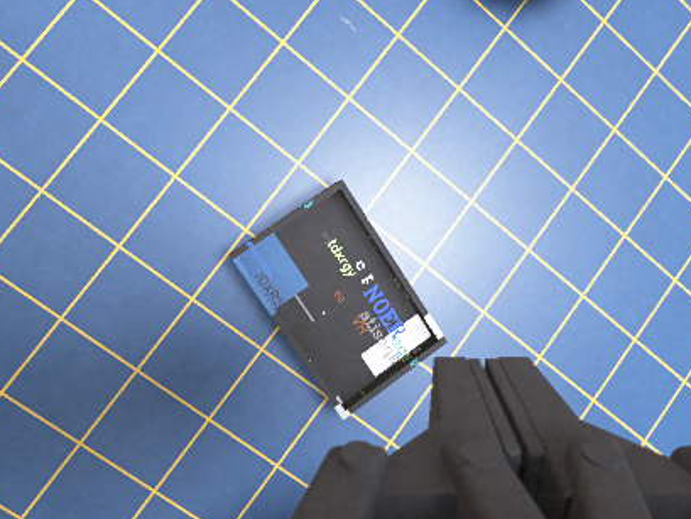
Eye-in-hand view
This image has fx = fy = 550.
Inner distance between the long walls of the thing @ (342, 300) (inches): 1.8
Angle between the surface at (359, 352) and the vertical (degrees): 90
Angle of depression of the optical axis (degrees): 77
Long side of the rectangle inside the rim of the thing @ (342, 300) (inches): 2.9
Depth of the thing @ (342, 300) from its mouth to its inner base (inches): 0.3
